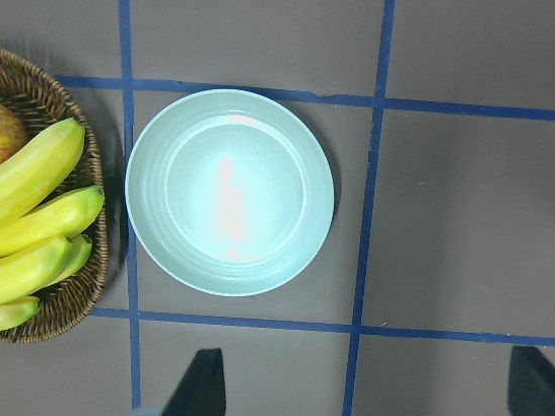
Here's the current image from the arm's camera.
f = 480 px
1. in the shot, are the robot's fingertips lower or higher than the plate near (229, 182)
lower
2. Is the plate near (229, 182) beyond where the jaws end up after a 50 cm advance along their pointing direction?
no
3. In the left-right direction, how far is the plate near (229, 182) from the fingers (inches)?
4.7 to the left
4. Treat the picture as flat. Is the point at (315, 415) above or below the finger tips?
below
